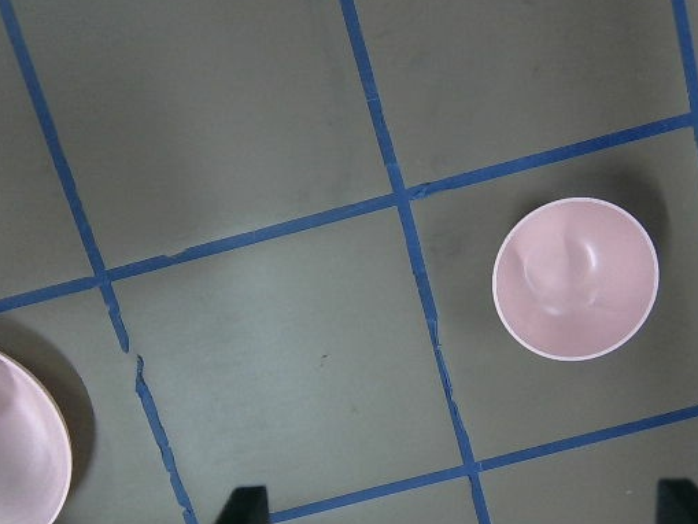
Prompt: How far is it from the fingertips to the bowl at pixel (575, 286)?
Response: 372 mm

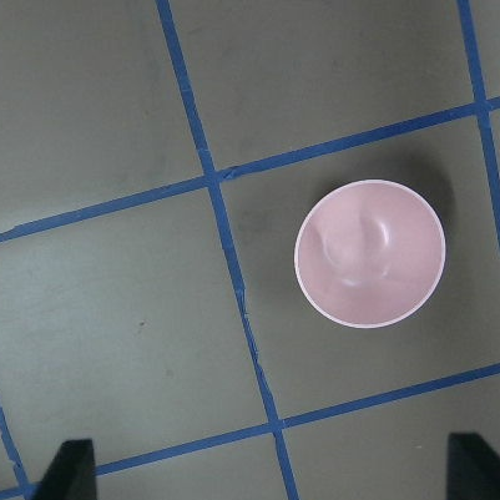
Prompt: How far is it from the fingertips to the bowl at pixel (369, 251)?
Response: 371 mm

